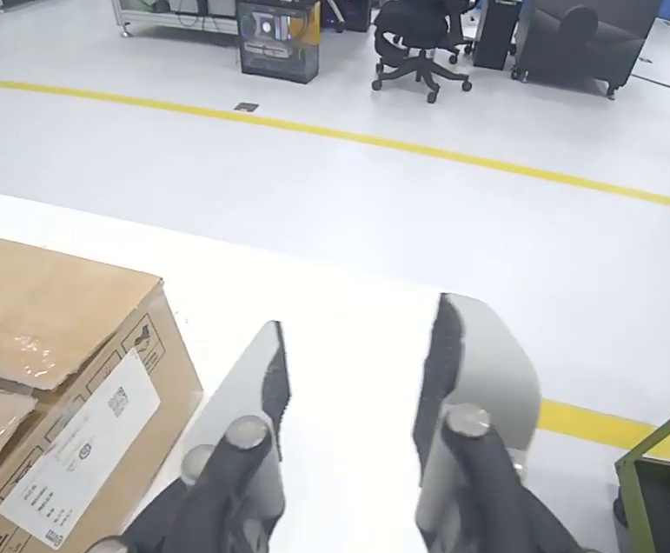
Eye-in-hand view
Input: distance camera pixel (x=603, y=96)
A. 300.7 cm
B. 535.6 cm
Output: A.
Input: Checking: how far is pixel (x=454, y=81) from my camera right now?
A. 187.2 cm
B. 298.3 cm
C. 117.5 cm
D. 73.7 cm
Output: B.
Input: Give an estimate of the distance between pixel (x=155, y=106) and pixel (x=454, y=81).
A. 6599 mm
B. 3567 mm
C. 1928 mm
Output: C.
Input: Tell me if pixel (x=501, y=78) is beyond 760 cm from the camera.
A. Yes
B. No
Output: B.
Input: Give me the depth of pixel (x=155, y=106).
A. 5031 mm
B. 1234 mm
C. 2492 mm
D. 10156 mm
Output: C.
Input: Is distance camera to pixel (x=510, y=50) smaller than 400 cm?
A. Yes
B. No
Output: A.
